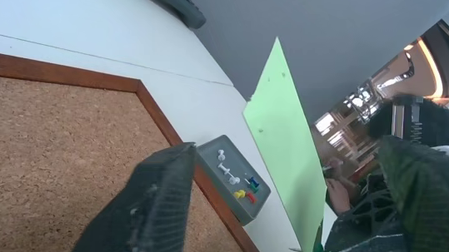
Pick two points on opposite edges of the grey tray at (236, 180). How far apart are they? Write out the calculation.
Actual span ≈ 9.3 cm
Edges: (210, 141), (258, 211)
Span in pixels = sqrt((258 - 210)^2 + (211 - 141)^2) = 85 px
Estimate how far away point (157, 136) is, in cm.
28.0
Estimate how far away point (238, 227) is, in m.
0.281
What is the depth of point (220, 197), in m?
0.291
